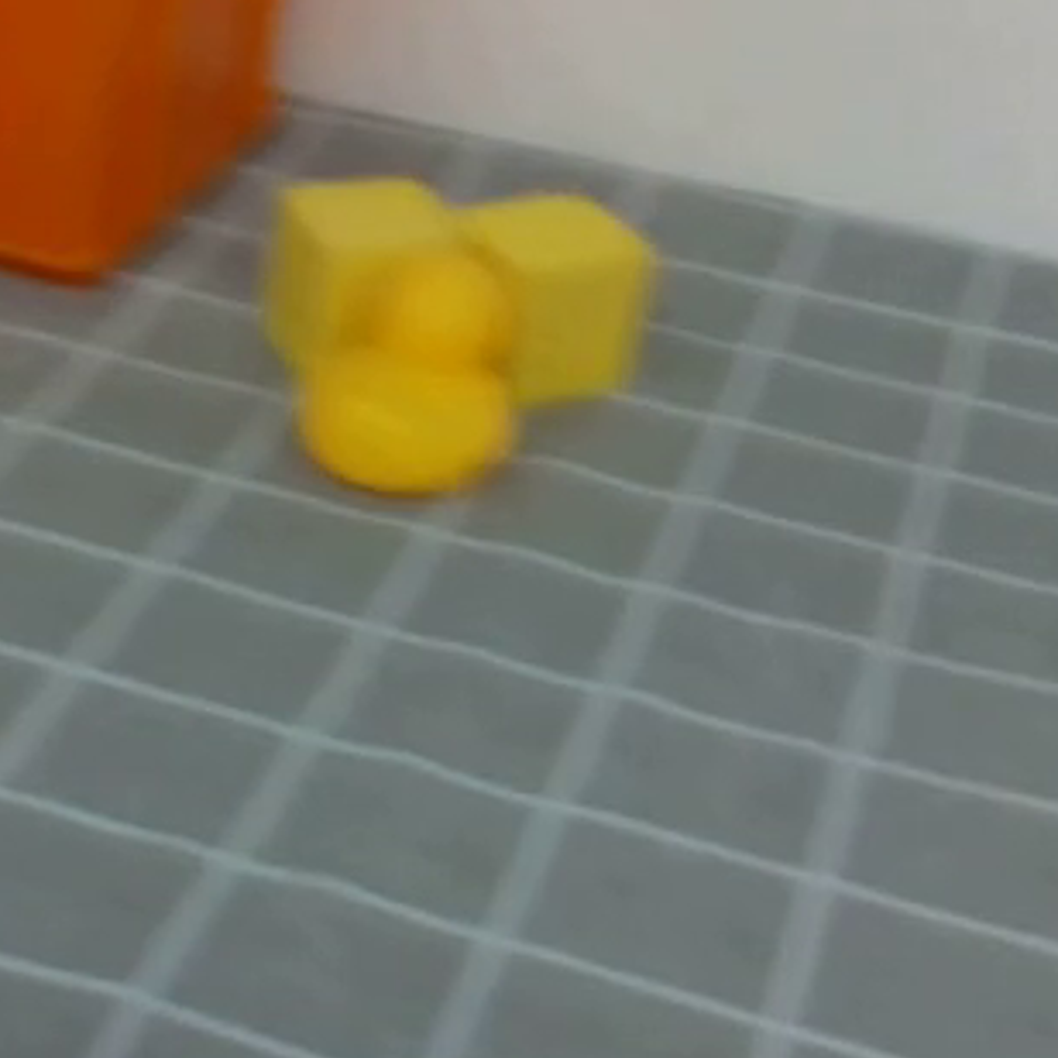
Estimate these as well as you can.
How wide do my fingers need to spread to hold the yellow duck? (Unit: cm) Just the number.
4.4
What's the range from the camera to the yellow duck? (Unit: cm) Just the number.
46.8
